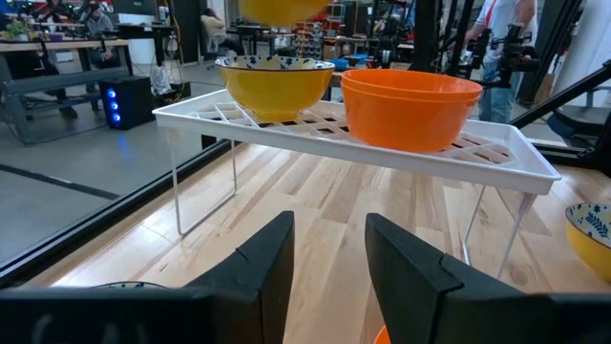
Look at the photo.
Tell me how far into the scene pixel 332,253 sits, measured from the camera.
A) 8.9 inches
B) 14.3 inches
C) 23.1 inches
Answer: B
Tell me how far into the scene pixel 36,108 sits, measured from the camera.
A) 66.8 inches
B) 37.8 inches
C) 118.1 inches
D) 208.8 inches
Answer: C
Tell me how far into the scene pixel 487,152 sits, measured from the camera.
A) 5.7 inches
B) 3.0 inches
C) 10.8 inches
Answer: C
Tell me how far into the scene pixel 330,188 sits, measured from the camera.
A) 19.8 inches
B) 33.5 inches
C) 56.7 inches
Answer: A
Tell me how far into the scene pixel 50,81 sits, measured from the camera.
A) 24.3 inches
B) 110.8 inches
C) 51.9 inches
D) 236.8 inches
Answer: B
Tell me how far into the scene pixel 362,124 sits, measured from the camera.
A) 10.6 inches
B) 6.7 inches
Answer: A
